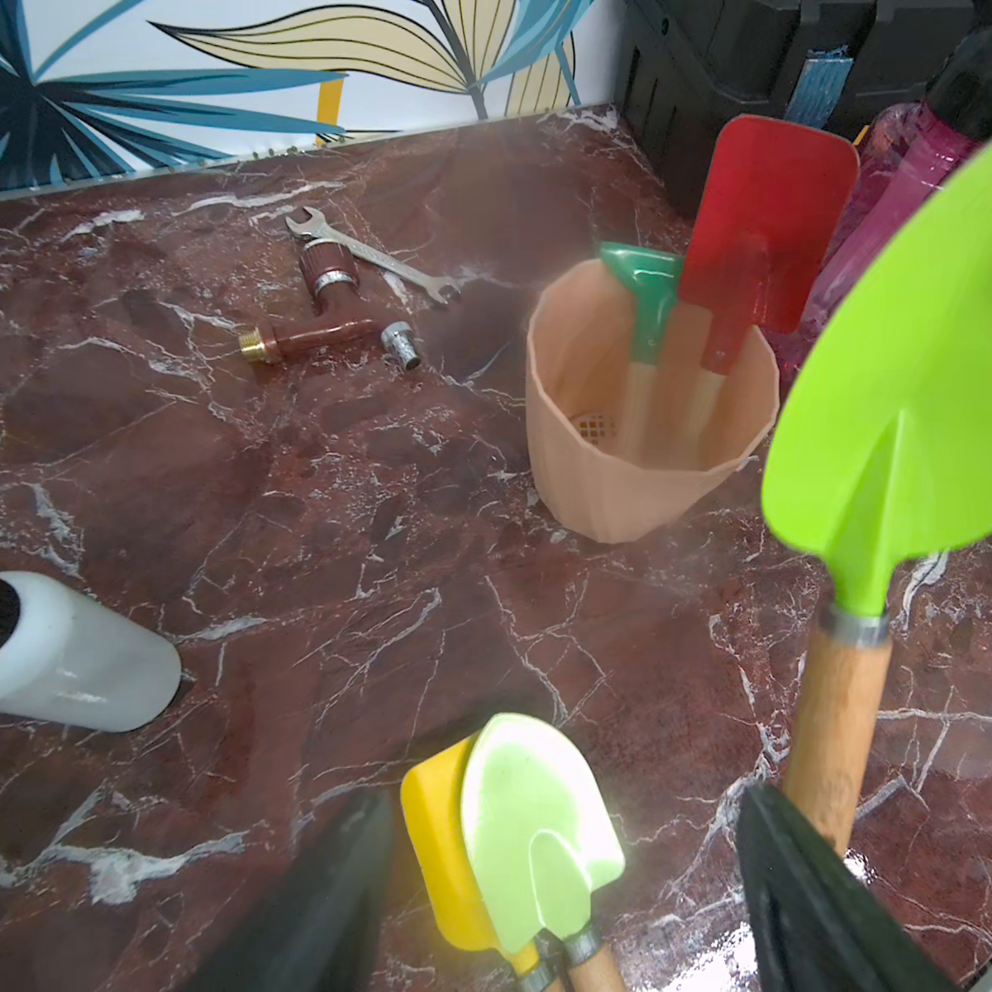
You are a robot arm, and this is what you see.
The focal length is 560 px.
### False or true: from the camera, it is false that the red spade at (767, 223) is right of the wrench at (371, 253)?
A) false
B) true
A) false

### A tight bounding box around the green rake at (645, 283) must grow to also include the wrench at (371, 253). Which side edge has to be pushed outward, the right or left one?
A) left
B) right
A) left

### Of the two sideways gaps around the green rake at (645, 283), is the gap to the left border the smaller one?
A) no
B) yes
A) no

